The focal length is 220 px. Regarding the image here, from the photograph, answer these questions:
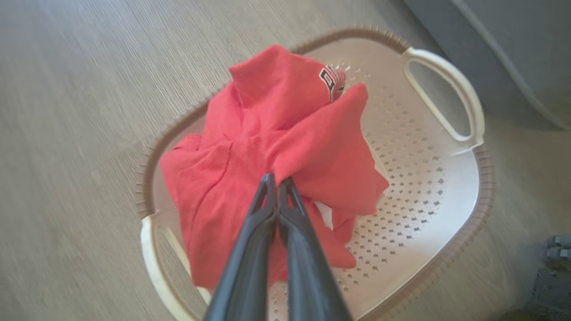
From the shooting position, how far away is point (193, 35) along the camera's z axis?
371mm

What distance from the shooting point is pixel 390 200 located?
12.10 inches

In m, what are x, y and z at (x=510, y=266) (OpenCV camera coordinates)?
(0.382, 0.191, 0.346)

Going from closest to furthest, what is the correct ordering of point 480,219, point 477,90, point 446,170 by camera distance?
point 480,219, point 446,170, point 477,90

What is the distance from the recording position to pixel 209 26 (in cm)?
37.6

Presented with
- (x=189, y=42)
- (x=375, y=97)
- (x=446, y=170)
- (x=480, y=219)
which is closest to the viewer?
(x=480, y=219)

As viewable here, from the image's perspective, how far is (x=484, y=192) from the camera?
196 mm

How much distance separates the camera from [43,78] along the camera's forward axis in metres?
0.344

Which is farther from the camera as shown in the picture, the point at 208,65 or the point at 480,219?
the point at 208,65

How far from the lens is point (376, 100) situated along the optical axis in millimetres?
271

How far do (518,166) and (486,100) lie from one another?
178mm

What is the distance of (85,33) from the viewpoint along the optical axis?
36.0cm

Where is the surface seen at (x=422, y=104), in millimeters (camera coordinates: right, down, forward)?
(144, -51, 225)

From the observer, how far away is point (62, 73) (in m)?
0.347

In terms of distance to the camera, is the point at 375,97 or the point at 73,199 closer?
the point at 375,97

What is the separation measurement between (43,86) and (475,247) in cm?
76.1

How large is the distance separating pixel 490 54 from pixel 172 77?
0.456 meters

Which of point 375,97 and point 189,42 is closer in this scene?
point 375,97

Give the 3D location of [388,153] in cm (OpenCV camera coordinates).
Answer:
(14.7, -0.1, 30.8)

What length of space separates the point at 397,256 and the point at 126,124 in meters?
0.415

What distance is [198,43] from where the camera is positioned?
0.370 meters

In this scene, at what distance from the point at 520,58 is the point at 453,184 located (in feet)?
0.568

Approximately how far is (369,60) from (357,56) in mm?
13
